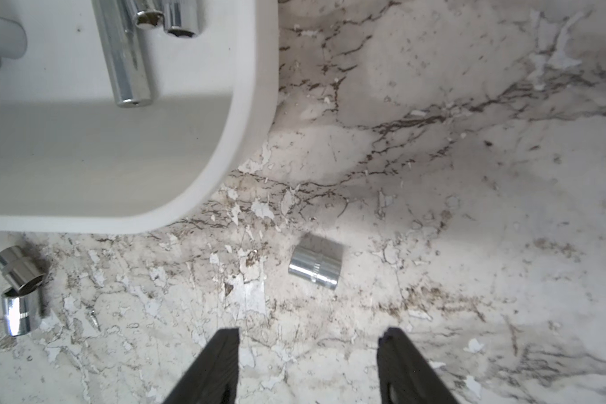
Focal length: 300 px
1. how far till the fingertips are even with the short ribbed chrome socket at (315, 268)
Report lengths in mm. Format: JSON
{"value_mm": 46}
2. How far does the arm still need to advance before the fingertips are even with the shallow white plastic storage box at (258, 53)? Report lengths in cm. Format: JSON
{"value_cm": 2.2}
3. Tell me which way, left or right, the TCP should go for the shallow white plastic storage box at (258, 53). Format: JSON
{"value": "left"}
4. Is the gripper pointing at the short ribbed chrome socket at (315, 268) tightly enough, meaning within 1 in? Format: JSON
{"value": true}
